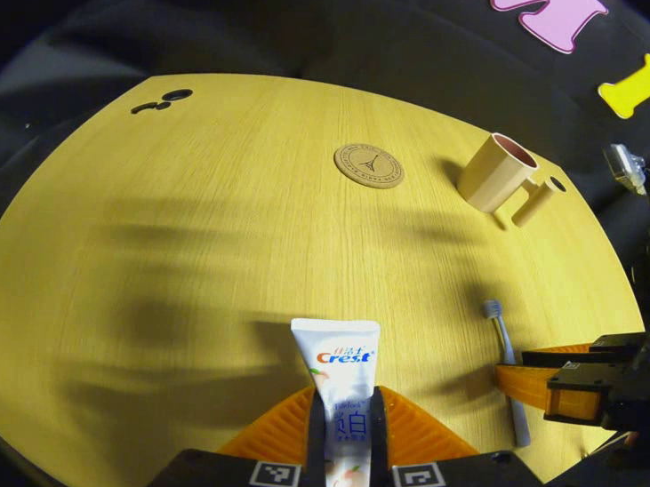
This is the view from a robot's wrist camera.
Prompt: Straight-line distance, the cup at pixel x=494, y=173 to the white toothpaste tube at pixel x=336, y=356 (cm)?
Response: 32.0

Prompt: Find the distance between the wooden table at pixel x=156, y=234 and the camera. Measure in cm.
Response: 21.8

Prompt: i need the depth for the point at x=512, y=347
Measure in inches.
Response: 8.9

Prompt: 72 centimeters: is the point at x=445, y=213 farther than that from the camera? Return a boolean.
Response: false

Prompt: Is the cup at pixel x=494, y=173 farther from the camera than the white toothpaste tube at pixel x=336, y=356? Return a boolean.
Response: true

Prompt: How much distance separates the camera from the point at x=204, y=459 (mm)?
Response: 58

